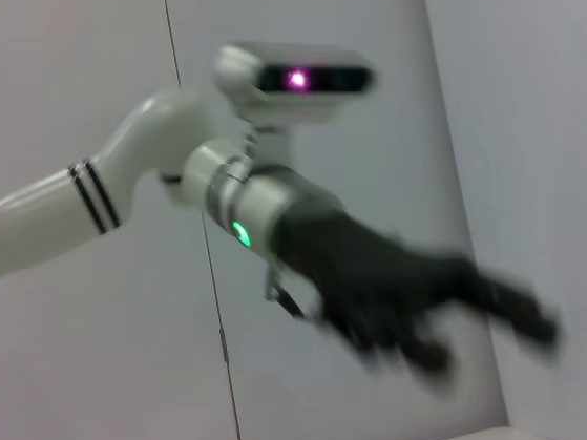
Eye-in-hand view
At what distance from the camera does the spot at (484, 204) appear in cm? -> 83.6
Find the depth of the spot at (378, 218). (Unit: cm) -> 87.5
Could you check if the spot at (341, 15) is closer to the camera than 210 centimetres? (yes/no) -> yes
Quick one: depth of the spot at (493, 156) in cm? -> 80.3
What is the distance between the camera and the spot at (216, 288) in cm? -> 83.1
